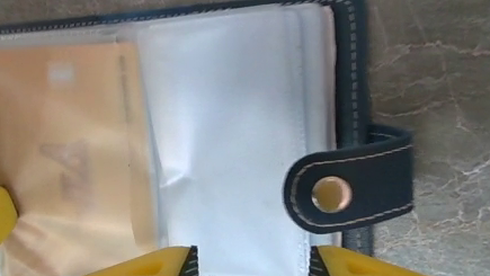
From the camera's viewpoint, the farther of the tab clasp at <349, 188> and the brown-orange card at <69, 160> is the brown-orange card.
